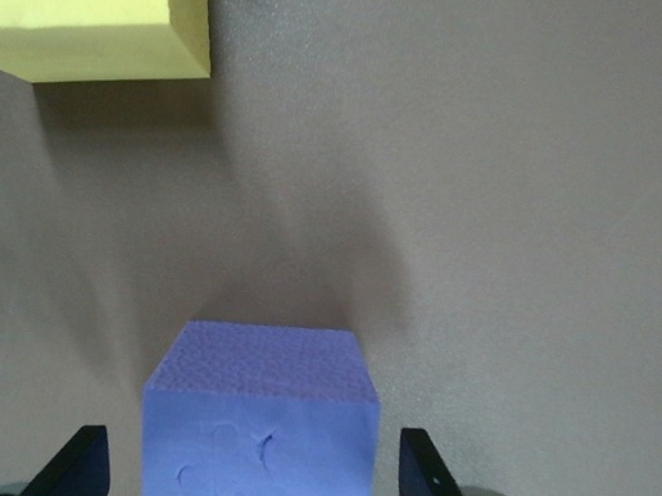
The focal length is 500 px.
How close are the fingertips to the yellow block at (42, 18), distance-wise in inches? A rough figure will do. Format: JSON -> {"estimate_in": 5}
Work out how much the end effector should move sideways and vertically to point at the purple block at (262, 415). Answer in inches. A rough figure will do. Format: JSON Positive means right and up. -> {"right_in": 0, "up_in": 1}
